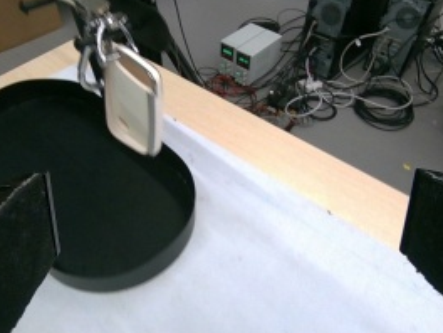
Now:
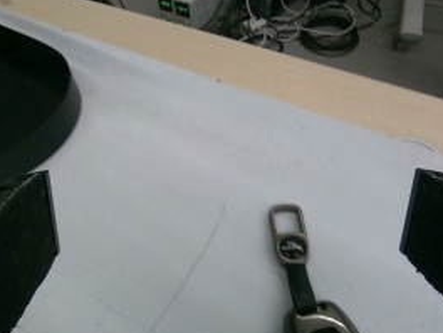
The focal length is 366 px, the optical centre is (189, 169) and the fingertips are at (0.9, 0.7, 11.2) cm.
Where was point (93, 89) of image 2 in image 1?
[205, 196]
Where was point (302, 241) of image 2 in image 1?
out of view
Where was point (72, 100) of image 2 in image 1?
[194, 213]
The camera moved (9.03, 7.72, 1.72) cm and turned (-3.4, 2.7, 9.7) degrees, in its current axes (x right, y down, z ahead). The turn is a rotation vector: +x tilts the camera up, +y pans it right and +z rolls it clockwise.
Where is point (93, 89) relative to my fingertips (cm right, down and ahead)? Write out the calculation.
Same point in image 1: (205, 196)
Lens distortion: small
With the camera's turn undone = (205, 196) rotated by (3.4, -2.7, -9.7) degrees = (190, 173)
Disparity in x = 190 - 93 = 97 px
Pixels from centre = 190 - 189 = 1 px
Depth = (focal length * move right - pixels from centre * move ahead) / disparity = (366 * 9.03 - 1 * 1.72) / 97 = (3304.98 - 1.72) / 97 = 3303.26 / 97 = 34.1 cm
Right of the camera = (x - centre x) * depth / focal length = (93 - 189) * 34.1 / 366 = -8.9 cm
Down from the camera = (y - centre y) * depth / focal length = (89 - 169) * 34.1 / 366 = -7.5 cm
Offset = (right, down, depth) - fingertips = (-8.9, -7.5, 34.1) - (0.9, 0.7, 11.2) = (-9.8, -8.2, 22.9) cm
Between the fingers? no
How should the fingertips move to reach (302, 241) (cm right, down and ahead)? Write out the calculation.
Same point in image 1: out of view, so can't triangulate
Estimated depth ≈ 21.9 cm
Right of the camera = (x - centre x) * depth / focal length = (302 - 189) * 21.9 / 366 = 6.8 cm
Down from the camera = (y - centre y) * depth / focal length = (241 - 169) * 21.9 / 366 = 4.3 cm
Offset = (right, down, depth) - fingertips = (6.8, 4.3, 21.9) - (0.9, 0.7, 11.2) = (5.9, 3.6, 10.7) cm
Between the fingers? no
